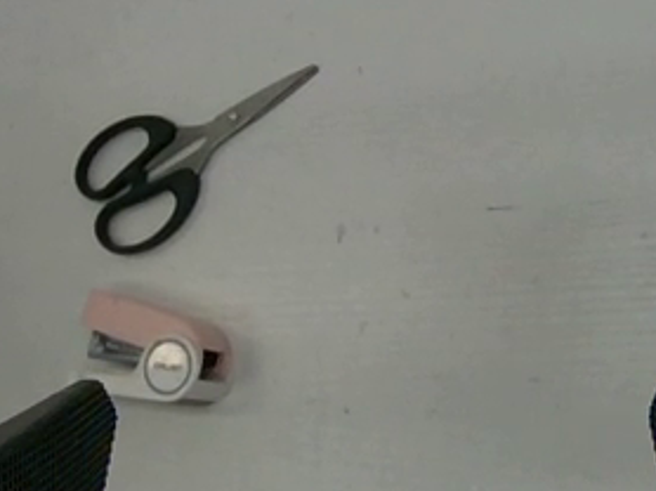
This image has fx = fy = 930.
> What's the actual width across the pink stapler seen at (152,350)? Answer in a sentence.
Width-wise, the pink stapler seen at (152,350) comes in at 3.6 cm.
> Give me the longest visible dimension of the pink stapler seen at (152,350). Answer in a sentence.
The length of the pink stapler seen at (152,350) is about 5.8 cm.
> Length of the straight line joining the pink stapler seen at (152,350) and the black scissors handle seen at (178,182)? Answer in a sentence.
The actual distance between the pink stapler seen at (152,350) and the black scissors handle seen at (178,182) is close to 7.4 cm.
